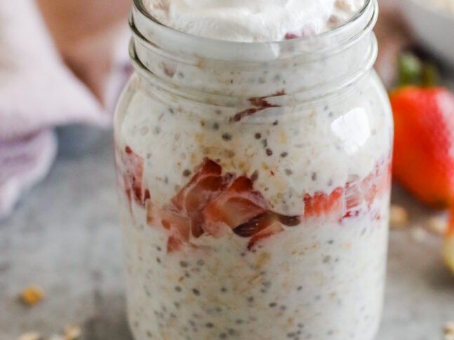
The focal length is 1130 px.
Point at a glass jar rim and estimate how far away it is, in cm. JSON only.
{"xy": [254, 48], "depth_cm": 29.6}
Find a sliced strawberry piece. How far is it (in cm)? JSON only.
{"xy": [201, 193], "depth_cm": 31.0}
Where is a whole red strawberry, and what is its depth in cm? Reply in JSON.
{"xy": [429, 139], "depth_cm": 43.4}
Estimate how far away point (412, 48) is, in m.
0.537
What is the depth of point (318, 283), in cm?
32.7
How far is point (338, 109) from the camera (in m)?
0.319
